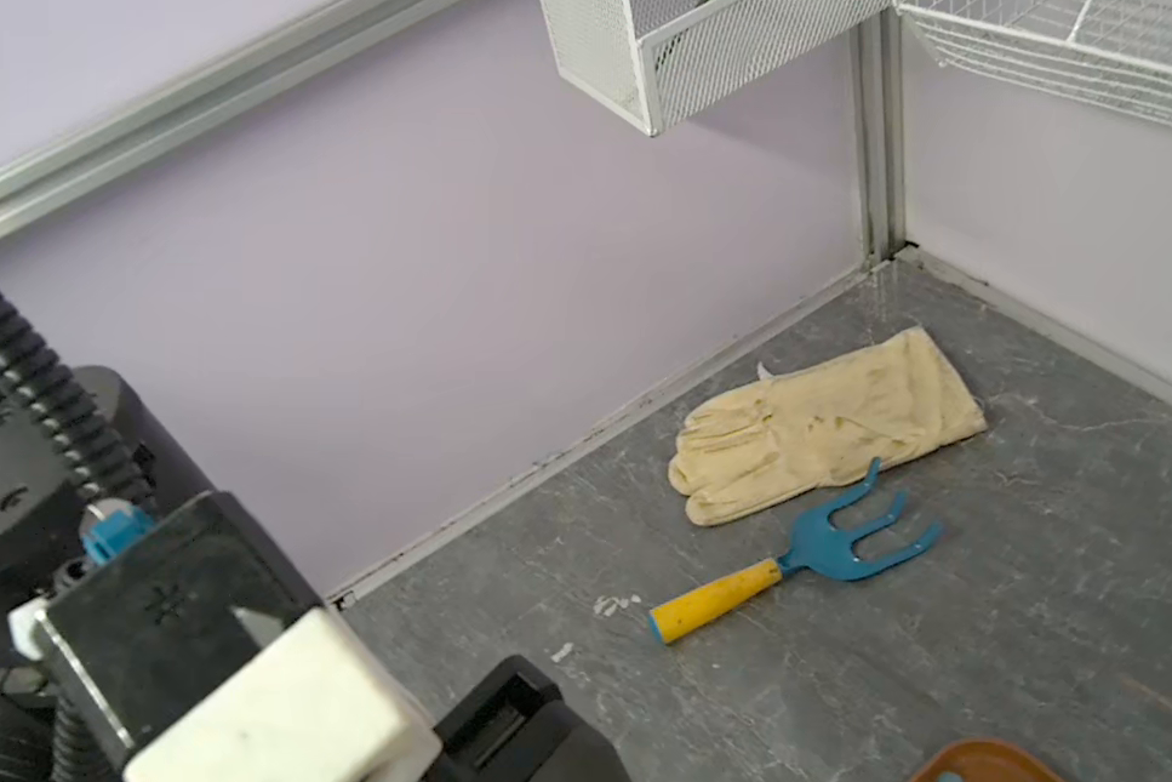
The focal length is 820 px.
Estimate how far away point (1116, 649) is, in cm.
50.5
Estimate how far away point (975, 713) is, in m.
0.51
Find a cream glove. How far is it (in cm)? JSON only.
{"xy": [827, 426], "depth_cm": 68.2}
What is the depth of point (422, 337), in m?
0.69
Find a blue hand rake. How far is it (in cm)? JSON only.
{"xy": [809, 551], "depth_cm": 61.1}
